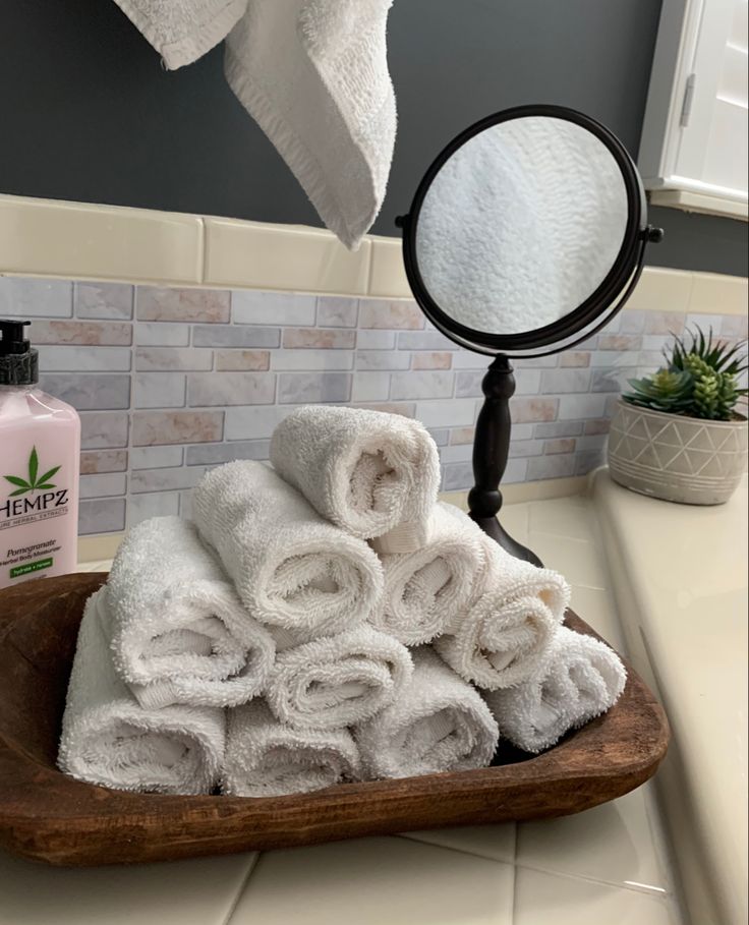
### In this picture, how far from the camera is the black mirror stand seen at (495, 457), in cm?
104.6cm

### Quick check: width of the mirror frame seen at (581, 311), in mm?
202mm

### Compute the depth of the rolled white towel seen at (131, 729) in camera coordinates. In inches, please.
27.5in

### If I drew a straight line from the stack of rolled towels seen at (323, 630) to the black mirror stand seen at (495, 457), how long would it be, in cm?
37.2cm

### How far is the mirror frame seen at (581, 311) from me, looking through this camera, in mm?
977mm

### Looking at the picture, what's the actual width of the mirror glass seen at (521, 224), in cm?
16.2cm

